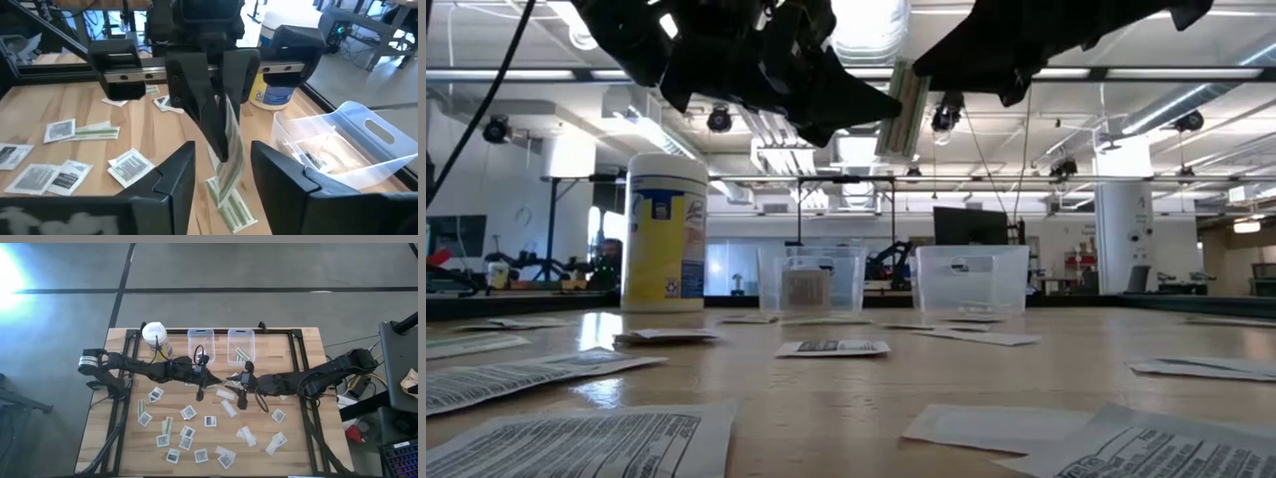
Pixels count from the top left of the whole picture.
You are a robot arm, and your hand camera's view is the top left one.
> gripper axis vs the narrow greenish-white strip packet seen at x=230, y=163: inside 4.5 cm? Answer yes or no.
yes
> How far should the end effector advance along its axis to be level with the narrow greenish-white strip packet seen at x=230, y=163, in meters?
0.020
